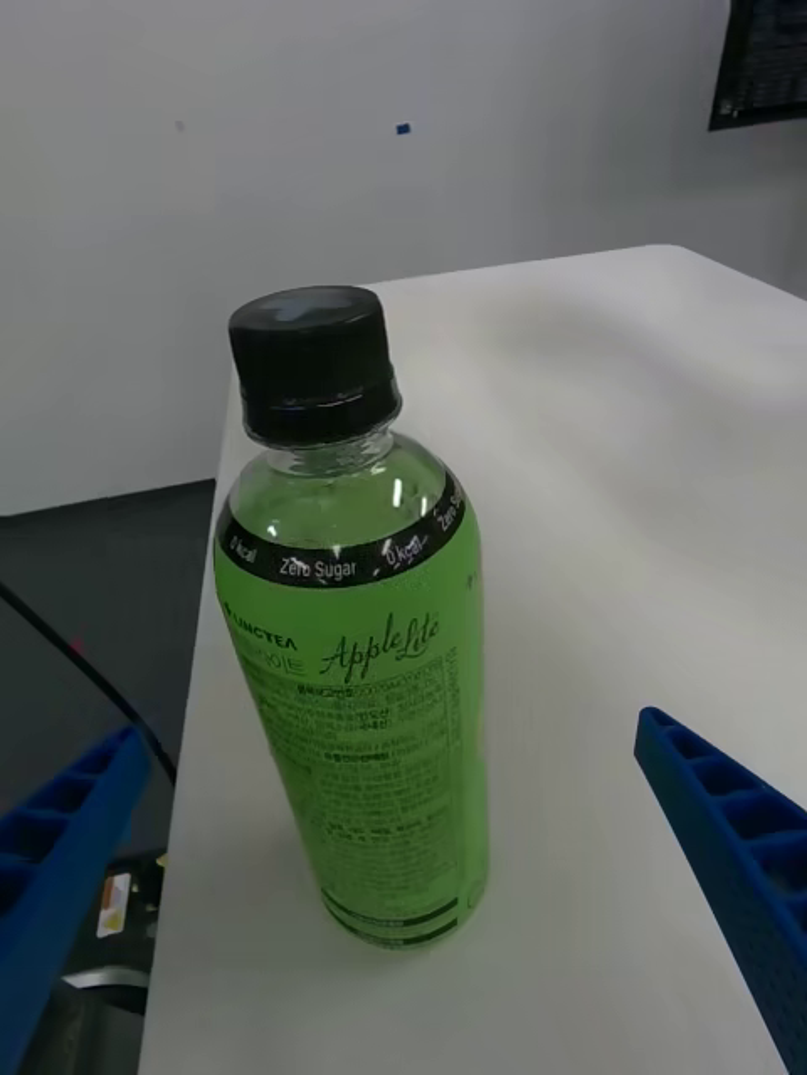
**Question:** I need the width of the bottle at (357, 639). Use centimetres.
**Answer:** roughly 5.8 centimeters

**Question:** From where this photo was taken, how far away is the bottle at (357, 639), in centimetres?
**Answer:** I'd say 13.2 centimeters.

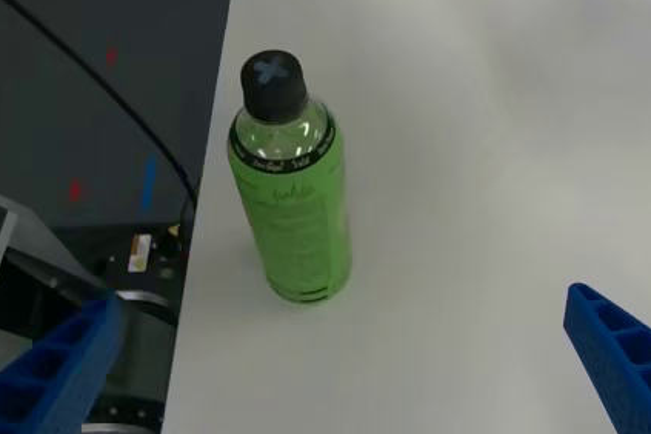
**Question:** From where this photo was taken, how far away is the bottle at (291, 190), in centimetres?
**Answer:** I'd say 31.3 centimeters.

